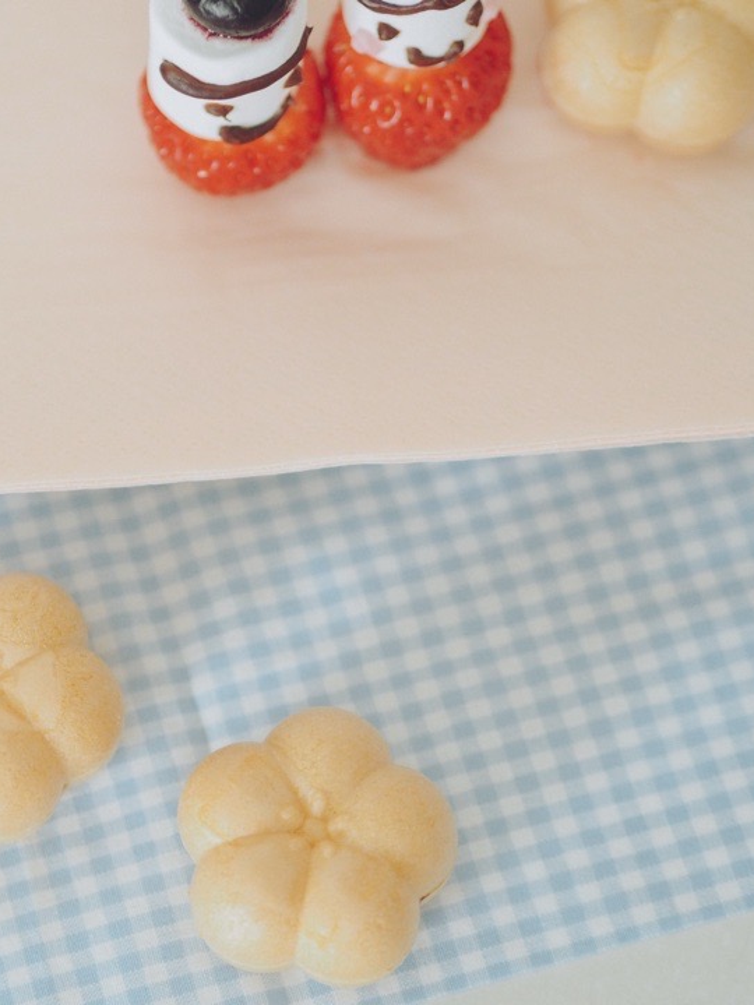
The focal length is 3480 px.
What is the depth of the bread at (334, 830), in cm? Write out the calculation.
Opposite edges: (180, 837), (457, 837)
Physical span ≈ 4.8 cm
Span in pixels = 457 - 180 = 277 px
Distance = focal length × physical span / span in pixels = 3480 × 4.8 / 277 = 60.3 cm
